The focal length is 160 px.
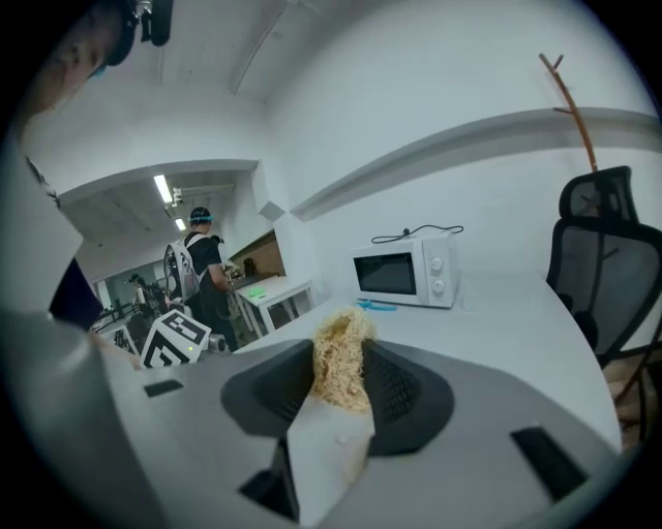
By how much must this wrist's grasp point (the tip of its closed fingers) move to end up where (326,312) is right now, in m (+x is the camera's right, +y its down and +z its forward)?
(-0.041, 0.183, 0.602)

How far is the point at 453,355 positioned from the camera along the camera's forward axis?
0.286m

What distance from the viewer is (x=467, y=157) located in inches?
22.34

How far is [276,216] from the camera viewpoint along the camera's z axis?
1696 mm

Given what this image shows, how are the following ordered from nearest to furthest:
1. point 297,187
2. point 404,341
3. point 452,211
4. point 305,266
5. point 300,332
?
point 404,341, point 300,332, point 452,211, point 297,187, point 305,266

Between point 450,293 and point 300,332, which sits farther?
point 300,332

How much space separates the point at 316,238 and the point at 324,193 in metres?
0.484

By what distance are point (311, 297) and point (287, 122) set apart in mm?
1793

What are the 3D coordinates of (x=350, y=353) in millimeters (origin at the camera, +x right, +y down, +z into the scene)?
(9, 64, 99)

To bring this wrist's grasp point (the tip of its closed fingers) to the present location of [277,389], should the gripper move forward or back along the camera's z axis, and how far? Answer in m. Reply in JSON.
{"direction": "back", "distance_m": 0.042}

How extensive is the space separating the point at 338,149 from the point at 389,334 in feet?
3.747

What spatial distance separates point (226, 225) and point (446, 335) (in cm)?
514.1

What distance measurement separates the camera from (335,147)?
958mm

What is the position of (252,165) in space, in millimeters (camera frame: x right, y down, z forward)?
(-950, -1099, 1481)

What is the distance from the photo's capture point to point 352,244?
1269mm

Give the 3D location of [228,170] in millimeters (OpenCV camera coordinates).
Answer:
(-2174, -1835, 2490)

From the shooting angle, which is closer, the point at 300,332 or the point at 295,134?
the point at 300,332

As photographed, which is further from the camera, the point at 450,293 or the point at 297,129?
the point at 297,129

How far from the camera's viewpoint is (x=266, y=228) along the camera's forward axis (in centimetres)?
218.0

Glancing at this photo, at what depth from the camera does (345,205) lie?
1.207 metres

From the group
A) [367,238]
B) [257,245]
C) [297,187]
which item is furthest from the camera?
[257,245]

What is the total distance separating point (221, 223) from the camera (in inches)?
167.21

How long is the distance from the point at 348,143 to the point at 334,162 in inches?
6.69

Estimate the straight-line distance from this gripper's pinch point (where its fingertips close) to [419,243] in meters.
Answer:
0.470

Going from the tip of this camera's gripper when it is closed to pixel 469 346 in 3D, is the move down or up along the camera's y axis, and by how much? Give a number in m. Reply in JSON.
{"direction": "down", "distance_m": 0.157}

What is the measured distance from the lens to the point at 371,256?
2.048 ft

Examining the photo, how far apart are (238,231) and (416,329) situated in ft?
12.542
